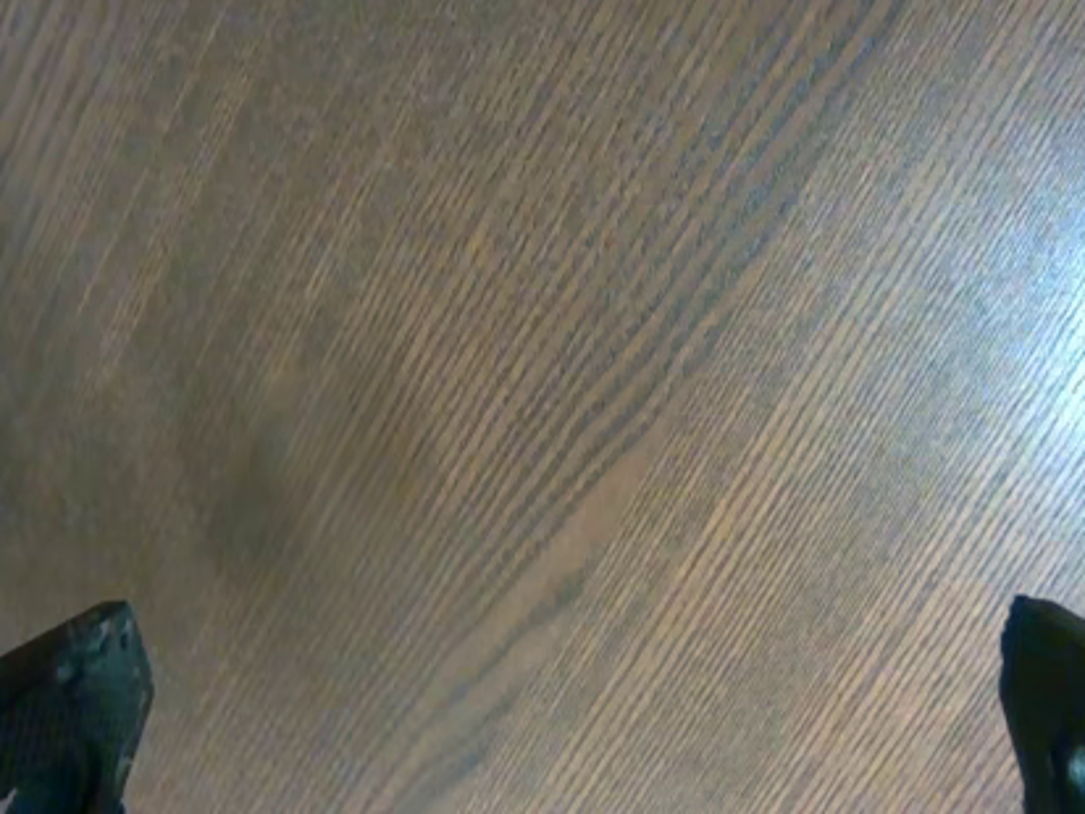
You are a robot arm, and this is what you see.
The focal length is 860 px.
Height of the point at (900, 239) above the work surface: 0 mm.
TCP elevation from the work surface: 116 mm.
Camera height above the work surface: 207 mm.
